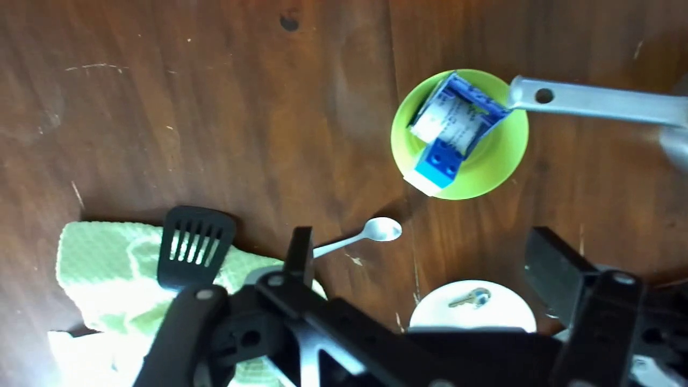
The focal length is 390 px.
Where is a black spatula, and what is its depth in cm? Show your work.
Position in the image: (199, 229)
Edges: (160, 245), (226, 254)
Size in pixels = sqrt((226 - 160)^2 + (254 - 245)^2) = 67 px
Real size: about 7.8 cm
Distance from the camera = focal length * real size / size in pixels = 390 * 7.8 / 67 = 45.4 cm
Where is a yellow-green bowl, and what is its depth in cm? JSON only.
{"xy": [491, 164], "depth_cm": 38.5}
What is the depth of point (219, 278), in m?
0.457
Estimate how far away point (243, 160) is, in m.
0.440
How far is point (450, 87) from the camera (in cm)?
32.4
